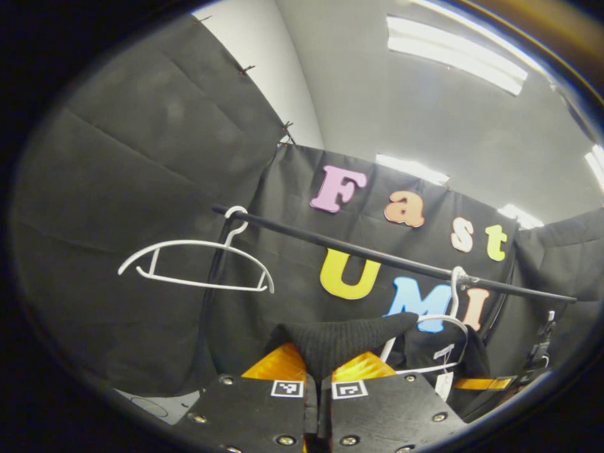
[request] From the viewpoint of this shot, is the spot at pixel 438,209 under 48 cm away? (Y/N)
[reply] N.
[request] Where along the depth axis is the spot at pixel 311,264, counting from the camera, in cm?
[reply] 102.9 cm.
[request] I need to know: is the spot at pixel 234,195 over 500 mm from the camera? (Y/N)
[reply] Y.
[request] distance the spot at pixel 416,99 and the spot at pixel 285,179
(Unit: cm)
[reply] 182.2 cm.
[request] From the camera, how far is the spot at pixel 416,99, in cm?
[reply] 148.9 cm.
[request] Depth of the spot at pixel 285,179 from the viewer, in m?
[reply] 1.253 m.
